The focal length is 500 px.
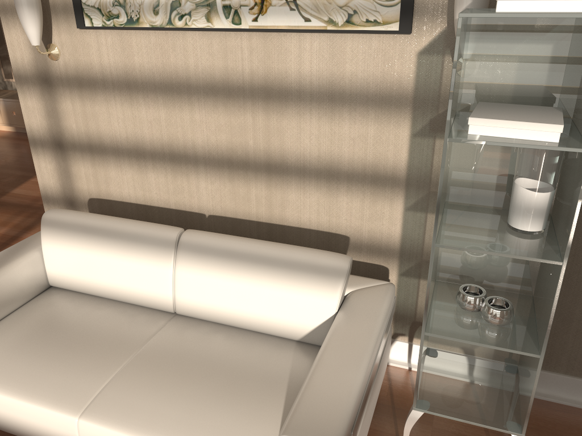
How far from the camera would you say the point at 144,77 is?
7.68ft

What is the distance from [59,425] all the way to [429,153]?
1.67 meters

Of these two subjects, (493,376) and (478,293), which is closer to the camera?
(478,293)

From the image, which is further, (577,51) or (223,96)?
(223,96)

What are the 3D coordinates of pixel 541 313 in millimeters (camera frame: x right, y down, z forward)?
(794, 304, 1599)

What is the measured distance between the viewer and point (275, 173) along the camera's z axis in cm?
230

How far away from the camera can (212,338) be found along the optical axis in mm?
2003

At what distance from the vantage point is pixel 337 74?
2.03m

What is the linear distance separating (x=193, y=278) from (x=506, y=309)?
1185mm

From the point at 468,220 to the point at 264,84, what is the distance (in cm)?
104

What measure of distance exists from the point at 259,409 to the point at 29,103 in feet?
6.64

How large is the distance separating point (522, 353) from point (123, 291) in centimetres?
160

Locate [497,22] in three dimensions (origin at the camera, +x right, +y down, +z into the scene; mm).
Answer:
(622, -590, 1519)

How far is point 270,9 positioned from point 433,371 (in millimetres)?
1550

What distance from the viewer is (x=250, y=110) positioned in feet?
7.28

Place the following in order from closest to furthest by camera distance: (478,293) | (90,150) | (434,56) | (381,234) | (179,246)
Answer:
(478,293)
(434,56)
(179,246)
(381,234)
(90,150)

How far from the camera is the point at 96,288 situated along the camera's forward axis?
7.43 feet

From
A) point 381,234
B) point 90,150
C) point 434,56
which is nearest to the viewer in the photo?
point 434,56

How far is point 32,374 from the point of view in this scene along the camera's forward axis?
1.83 m

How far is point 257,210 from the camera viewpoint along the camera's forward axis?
241cm

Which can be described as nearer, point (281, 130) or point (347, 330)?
point (347, 330)

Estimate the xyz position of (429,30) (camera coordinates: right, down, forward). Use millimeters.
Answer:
(507, -686, 1847)

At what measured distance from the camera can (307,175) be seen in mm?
2249
